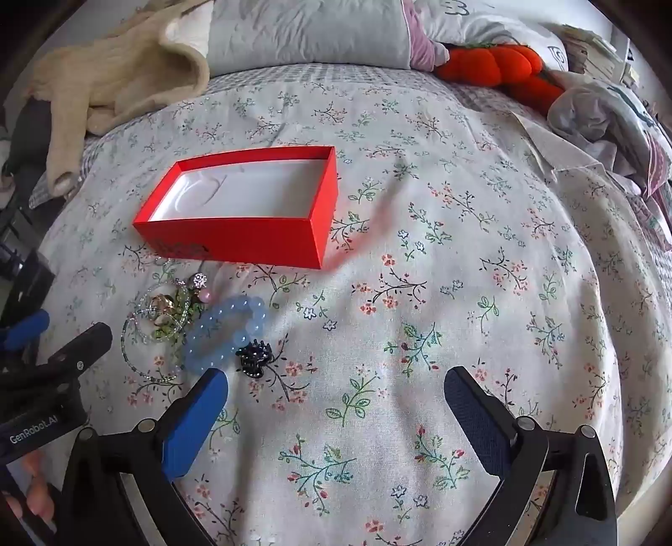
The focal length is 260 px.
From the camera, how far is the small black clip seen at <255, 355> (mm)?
~163 mm.
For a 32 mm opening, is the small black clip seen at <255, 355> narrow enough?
Yep.
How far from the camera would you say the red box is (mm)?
~189 mm.
